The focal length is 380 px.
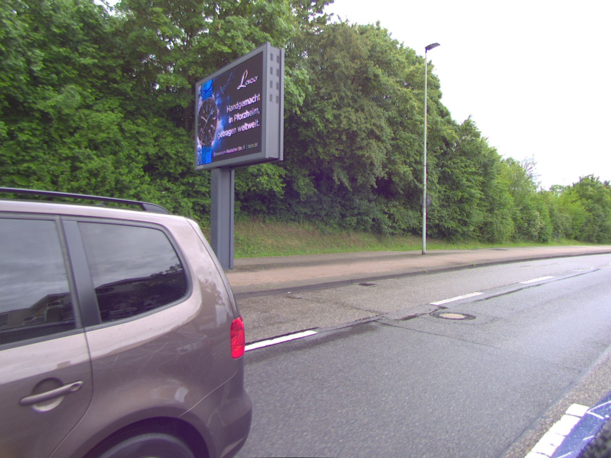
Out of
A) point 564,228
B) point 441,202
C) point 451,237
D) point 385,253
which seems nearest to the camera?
point 385,253

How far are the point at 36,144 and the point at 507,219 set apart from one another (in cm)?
3581

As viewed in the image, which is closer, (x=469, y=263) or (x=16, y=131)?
(x=16, y=131)

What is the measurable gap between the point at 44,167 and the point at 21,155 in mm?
815

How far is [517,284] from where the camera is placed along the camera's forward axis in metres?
10.9

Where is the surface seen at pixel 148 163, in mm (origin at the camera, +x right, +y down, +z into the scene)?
(-7088, -2832, 16928)

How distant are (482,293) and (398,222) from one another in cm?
1592

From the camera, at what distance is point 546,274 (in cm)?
1349

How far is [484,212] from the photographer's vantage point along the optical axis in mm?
32722

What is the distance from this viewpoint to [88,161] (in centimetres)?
1250

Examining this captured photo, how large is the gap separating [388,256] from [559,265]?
7503mm

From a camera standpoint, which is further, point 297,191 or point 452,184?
point 452,184

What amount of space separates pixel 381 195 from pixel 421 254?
821 centimetres

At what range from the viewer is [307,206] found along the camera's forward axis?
2187 centimetres

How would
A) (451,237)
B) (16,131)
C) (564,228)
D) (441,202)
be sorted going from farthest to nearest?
(564,228)
(451,237)
(441,202)
(16,131)

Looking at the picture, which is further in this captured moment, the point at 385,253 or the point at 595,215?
the point at 595,215

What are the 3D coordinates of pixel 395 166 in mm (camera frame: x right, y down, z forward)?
(5122, -3414, 21632)

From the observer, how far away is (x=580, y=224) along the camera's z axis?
164ft

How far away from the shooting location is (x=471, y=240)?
106ft

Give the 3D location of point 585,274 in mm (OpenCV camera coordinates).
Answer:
(10011, 1547, 13853)

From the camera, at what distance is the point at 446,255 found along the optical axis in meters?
18.8

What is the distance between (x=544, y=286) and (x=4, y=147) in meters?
16.4

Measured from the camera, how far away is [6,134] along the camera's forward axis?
1215cm
